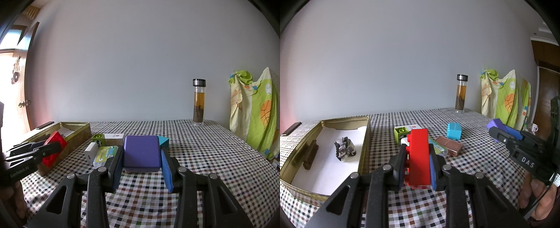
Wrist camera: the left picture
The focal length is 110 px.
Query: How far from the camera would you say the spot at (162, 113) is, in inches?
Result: 21.8 in
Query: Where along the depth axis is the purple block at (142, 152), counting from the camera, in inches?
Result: 4.1 in
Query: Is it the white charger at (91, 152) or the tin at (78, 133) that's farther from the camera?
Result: the tin
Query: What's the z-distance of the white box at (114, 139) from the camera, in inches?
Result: 12.4 in
